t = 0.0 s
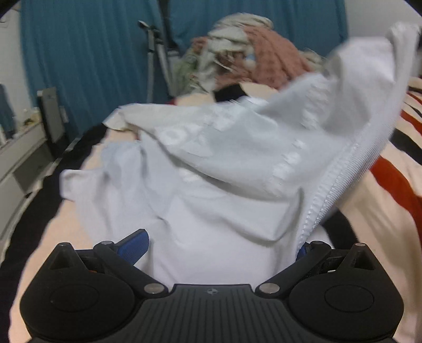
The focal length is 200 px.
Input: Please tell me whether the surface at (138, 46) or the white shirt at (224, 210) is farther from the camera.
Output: The surface at (138, 46)
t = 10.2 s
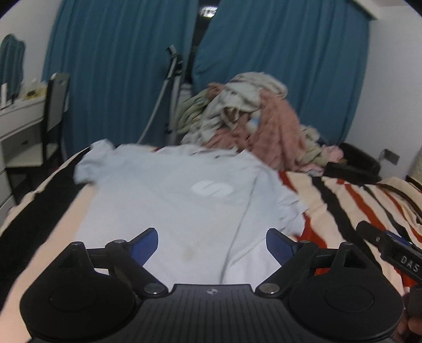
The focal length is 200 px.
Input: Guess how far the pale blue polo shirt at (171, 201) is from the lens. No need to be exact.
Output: Approximately 45 cm
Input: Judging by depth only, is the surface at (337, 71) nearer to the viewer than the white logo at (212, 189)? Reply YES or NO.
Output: NO
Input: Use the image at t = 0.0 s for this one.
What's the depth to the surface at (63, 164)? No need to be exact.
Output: Approximately 34 cm
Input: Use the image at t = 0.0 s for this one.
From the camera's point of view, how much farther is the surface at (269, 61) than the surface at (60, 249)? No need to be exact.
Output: Approximately 84 cm
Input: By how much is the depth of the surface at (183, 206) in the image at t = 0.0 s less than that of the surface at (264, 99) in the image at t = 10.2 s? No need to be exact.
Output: 92 cm
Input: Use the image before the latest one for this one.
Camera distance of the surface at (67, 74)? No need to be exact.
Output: Approximately 128 cm
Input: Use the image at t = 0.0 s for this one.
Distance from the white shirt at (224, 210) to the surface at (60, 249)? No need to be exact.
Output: Approximately 16 cm
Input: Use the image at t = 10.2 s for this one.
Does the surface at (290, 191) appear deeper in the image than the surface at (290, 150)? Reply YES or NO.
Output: NO
